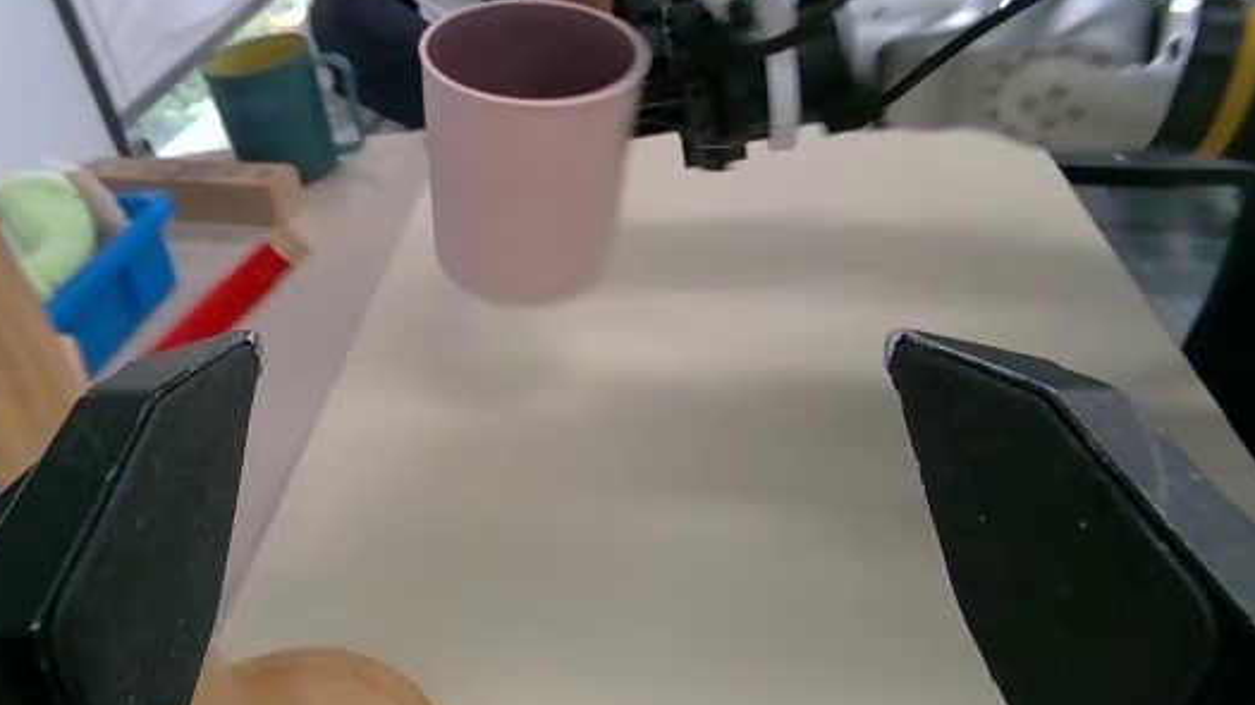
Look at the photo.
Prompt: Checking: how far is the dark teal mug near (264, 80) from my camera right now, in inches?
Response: Depth: 27.6 inches.

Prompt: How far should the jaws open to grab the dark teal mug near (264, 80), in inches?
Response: Around 4.1 inches, I'd say.

